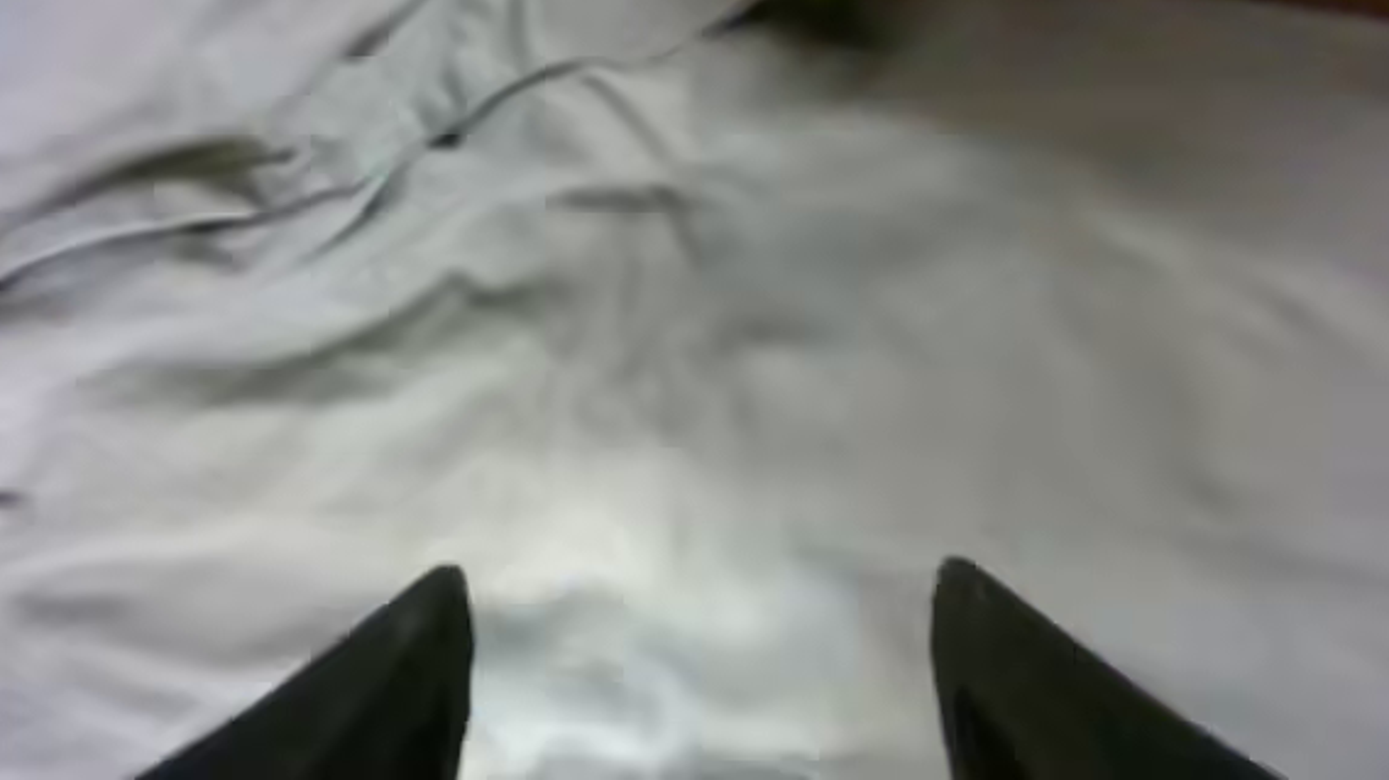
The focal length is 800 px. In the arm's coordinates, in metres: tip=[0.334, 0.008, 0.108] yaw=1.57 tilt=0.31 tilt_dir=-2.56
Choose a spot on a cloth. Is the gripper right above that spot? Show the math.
Cloth: pixel (795, 323)
Spot straight below the gripper: (774, 394)
Offset right in the picture ≈ 0.005 m
Offset up in the picture ≈ 0.019 m
Picture right, in the arm's axes = (cos(yaw), sin(yaw)) = (cos(1.57), sin(1.57)) = (0.001, 1.000)
Picture up, in the arm's axes = (-sin(yaw), cos(yaw)) = (-1.000, 0.001)
Move = offset right * picture right + offset up * picture up = 0.005 * (0.001, 1.000) + 0.019 * (-1.000, 0.001) = (-0.019, 0.005) m
Target = tip + move = (0.334, 0.008) + (-0.019, 0.005) = (0.315, 0.013) m
Distance to move = sqrt((-0.019)^2 + 0.005^2) = 0.01965 m
Lined up (within 0.02 m)? 0.01965 < 0.02, so yes
